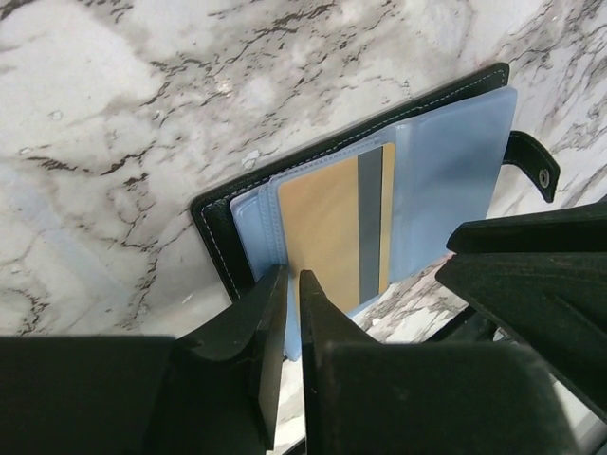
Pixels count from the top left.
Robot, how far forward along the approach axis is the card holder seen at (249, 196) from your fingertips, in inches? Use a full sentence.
Counting only the direction the gripper points, the card holder seen at (249, 196) is ahead of the jaw tips by 0.5 in.
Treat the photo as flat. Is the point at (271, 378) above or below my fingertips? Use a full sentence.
The point at (271, 378) appears below the fingertips in the photo.
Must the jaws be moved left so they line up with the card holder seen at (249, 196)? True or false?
True.
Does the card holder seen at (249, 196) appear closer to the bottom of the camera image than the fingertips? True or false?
False.
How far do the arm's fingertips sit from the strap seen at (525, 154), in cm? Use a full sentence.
The straight-line distance between the gripper tips and the strap seen at (525, 154) is 14.5 cm.
